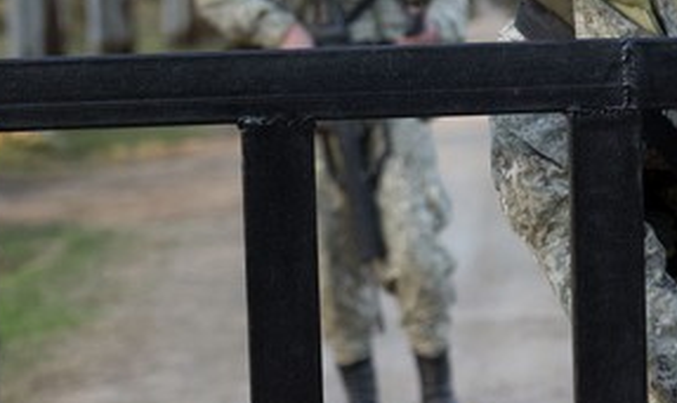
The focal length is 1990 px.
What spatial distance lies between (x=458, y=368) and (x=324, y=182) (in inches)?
59.9

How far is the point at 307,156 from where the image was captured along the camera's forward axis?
219 centimetres

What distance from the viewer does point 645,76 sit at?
85.5 inches

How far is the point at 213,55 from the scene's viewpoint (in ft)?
7.06

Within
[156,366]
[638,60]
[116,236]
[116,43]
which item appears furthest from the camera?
[116,43]

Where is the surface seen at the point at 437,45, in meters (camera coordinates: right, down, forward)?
(0.11, -0.17, 2.22)

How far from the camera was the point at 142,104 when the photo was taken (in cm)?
218

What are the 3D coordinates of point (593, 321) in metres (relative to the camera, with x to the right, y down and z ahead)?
(0.28, 0.13, 2.20)

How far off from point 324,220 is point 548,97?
4.88m

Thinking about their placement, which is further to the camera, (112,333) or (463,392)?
(112,333)

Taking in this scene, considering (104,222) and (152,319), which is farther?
(104,222)

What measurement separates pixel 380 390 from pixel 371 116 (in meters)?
5.94

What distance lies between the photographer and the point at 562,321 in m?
9.21

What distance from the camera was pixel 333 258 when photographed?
6.99 metres

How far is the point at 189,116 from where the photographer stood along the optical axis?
2193 millimetres

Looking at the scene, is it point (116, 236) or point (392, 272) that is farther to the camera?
point (116, 236)

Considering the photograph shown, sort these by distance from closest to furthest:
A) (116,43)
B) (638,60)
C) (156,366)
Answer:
(638,60)
(156,366)
(116,43)

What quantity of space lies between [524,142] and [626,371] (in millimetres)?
615

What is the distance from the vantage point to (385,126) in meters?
7.02

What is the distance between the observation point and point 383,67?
7.12ft

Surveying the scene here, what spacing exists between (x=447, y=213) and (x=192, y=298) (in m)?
3.85

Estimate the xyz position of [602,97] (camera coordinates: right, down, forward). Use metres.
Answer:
(0.29, -0.11, 2.17)

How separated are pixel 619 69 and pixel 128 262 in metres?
10.3
